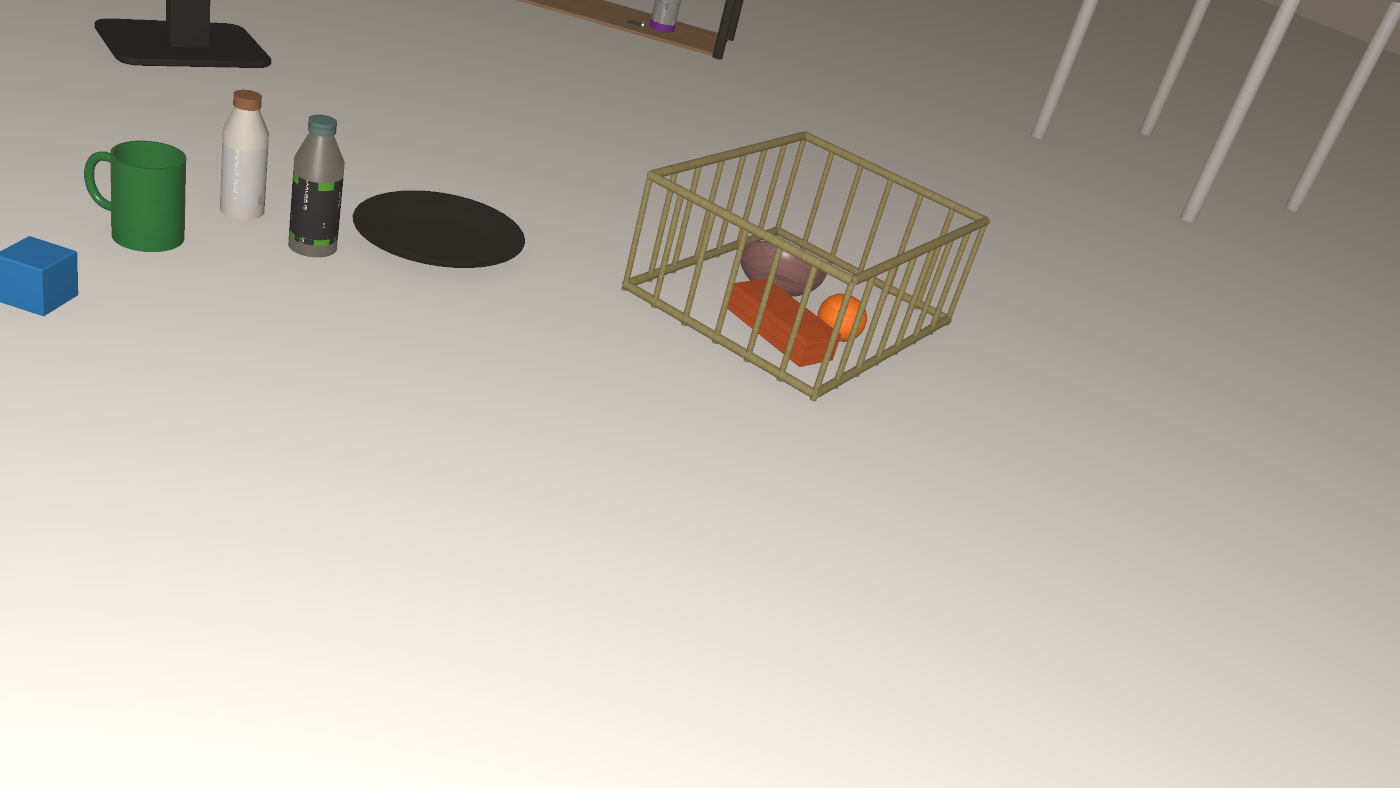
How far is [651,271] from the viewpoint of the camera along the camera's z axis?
5.085 feet

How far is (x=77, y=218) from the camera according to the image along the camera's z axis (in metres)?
1.361

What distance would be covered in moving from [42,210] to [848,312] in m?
0.920

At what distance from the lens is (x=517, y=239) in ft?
5.031

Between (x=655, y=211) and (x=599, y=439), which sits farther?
(x=655, y=211)

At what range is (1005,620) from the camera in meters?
1.140

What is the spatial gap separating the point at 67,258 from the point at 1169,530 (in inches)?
45.84

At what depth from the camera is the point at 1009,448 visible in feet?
4.638

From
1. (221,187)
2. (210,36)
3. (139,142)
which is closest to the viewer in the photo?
(139,142)

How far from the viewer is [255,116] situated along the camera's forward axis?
1.398 m

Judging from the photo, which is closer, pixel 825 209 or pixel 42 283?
pixel 42 283

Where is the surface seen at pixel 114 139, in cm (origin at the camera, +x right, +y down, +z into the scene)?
(-73.1, -31.8, 154.5)

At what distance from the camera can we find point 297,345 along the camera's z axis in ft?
4.103

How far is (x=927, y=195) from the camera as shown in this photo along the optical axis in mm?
1614

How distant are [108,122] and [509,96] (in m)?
0.633

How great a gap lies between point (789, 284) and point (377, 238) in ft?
1.665

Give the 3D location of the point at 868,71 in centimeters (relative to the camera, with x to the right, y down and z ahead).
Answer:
(36.2, -69.3, 266.0)
